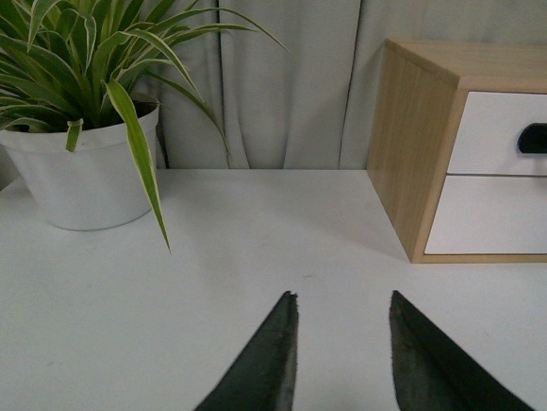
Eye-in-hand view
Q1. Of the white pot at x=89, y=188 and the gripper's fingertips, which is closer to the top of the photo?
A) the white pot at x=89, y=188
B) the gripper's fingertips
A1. A

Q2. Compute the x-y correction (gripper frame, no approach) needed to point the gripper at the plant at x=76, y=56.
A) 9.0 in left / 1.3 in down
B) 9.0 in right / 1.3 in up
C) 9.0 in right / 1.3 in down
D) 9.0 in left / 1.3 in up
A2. D

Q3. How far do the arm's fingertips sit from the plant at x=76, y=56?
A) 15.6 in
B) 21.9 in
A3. A

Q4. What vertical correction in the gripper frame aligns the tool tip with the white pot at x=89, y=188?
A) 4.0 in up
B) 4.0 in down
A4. B

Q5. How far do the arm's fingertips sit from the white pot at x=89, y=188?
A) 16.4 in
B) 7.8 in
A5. A

